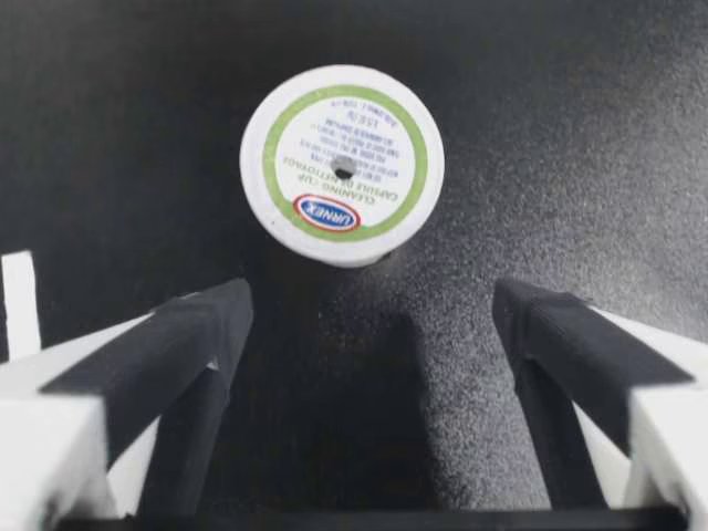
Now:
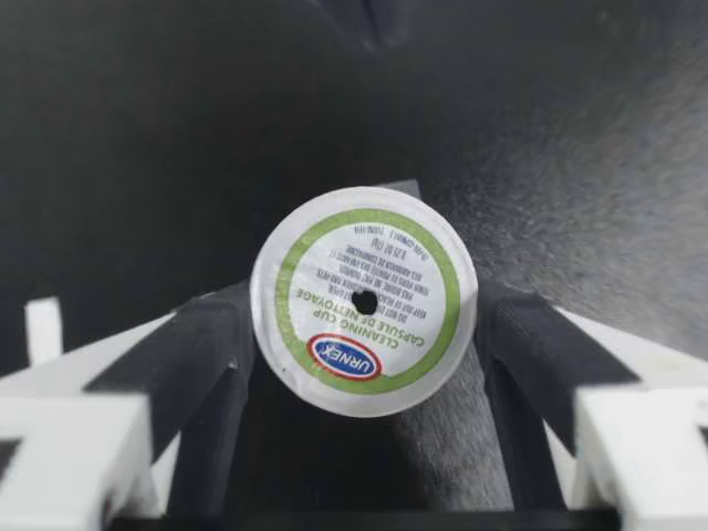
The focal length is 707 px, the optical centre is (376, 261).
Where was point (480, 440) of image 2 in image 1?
[455, 379]
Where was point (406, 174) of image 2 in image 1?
hidden
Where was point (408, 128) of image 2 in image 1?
hidden
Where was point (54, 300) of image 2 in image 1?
[28, 256]
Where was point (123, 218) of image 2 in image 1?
[95, 170]
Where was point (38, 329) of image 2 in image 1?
[12, 280]
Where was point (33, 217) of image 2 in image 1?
[6, 171]
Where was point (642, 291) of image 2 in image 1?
[614, 228]
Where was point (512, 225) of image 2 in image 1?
[483, 166]
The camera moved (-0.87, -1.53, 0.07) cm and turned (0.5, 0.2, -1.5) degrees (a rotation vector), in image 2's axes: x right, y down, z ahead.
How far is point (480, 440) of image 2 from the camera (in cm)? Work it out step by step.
Same point in image 1: (455, 379)
Lens distortion: small
With the camera's turn undone = (455, 379) rotated by (-0.5, -0.2, 1.5) degrees = (449, 387)
Parallax in y = 387 - 440 = -53 px
Pixels from centre = 387 - 261 = 126 px
Depth = (focal length × move down - pixels from centre × move ahead) / parallax = (707 × (-1.53) - 126 × 0.07) / (-53) = (-1081.71 - 8.82) / (-53) = -1090.53 / (-53) = 20.6 cm
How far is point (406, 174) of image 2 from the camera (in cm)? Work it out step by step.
Same point in image 1: hidden, so can't triangulate
Depth by eye ≈ 21.7 cm
